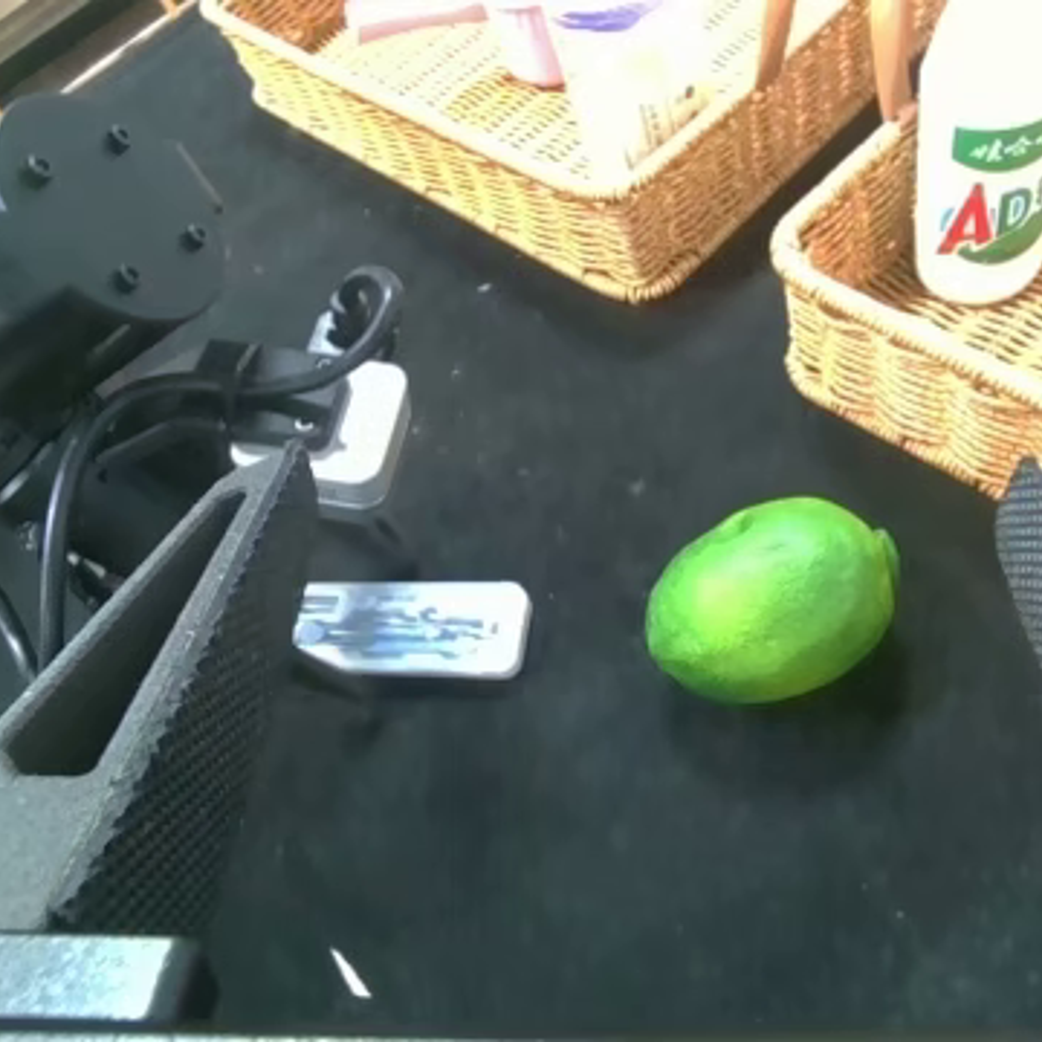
the lime @ (771, 603) grip opening:
82 millimetres
depth reading for the lime @ (771, 603):
287 millimetres
